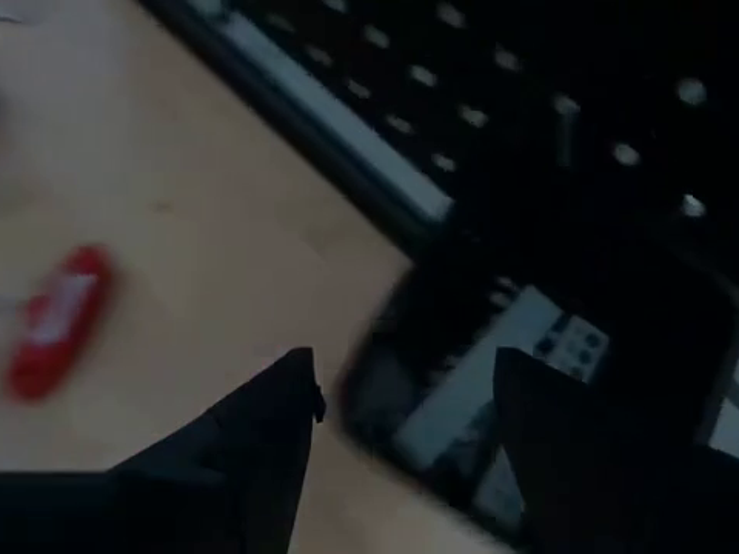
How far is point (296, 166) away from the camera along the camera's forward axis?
12.38 inches

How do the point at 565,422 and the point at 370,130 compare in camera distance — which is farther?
the point at 370,130

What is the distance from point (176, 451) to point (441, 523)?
0.663 ft

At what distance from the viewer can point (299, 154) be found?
31.8cm

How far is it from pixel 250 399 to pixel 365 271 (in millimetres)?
214

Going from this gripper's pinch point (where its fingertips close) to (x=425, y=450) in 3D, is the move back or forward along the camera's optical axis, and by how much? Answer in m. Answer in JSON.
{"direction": "forward", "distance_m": 0.060}

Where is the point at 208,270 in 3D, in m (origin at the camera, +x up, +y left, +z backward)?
(0.004, 0.086, -0.262)

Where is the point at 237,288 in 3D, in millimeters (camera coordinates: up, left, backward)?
(-6, 70, -261)

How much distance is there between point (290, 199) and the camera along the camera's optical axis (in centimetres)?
30.0

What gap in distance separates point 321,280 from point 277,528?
0.203 m

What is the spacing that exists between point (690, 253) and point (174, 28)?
33.6 centimetres

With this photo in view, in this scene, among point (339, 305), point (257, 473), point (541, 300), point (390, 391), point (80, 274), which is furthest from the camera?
point (339, 305)

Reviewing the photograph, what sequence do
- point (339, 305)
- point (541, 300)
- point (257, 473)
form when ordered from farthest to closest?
point (339, 305)
point (541, 300)
point (257, 473)

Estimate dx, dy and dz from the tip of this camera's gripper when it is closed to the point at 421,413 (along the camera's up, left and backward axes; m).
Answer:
(-0.029, -0.012, -0.067)

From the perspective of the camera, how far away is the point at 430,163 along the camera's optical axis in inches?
11.04

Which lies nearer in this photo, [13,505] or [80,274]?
[13,505]

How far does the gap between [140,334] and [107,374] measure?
0.024 m

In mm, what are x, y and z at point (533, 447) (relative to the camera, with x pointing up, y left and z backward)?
(-29, -28, -87)

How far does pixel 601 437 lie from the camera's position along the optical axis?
0.068 metres

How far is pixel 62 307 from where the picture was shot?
0.216 m

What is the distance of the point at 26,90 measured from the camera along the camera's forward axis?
28.5 cm

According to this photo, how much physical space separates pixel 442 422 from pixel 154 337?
14.4cm

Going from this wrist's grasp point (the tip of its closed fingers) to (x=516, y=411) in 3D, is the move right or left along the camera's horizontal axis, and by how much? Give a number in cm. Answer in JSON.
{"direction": "right", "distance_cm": 2.1}

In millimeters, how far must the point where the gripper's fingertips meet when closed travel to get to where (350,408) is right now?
50

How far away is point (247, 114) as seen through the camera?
32.4 cm

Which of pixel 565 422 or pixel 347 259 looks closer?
pixel 565 422

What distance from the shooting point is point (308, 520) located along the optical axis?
21.6 cm
